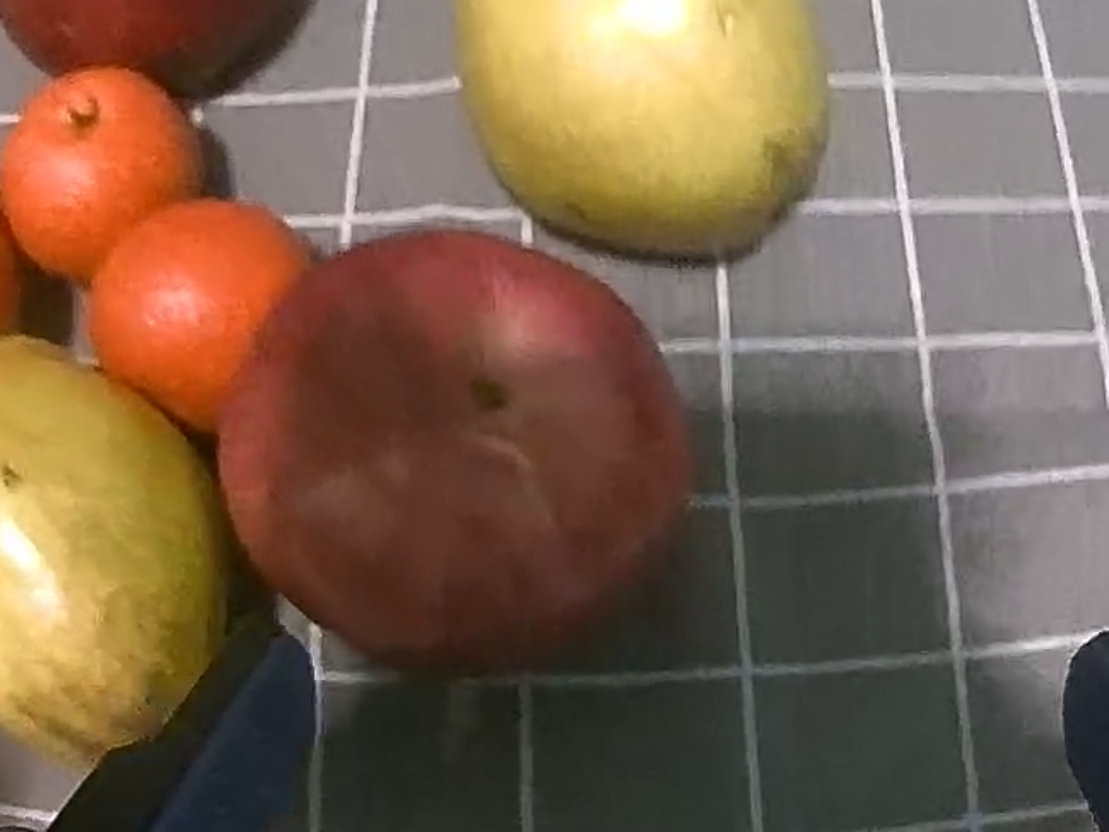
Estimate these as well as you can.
The real-world width of the red apple at (457,434) is close to 7 centimetres.
In camera coordinates, the yellow-green fruit at (646,87) has a depth of 17 centimetres.
The depth of the red apple at (457,434) is 14 centimetres.
